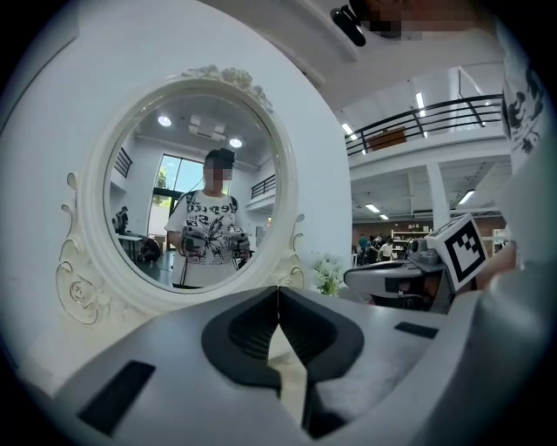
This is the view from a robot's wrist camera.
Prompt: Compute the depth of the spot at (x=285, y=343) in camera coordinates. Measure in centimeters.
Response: Looks like 23.1 centimeters.

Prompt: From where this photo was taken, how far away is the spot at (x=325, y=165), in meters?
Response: 0.619 meters from the camera.

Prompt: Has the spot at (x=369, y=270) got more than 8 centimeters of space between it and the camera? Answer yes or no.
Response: Yes

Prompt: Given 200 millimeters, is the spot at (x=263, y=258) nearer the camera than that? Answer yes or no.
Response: No

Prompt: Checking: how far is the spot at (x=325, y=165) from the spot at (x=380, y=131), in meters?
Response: Close to 3.286 meters.

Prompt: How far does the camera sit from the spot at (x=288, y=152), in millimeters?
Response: Estimated at 398 millimeters.

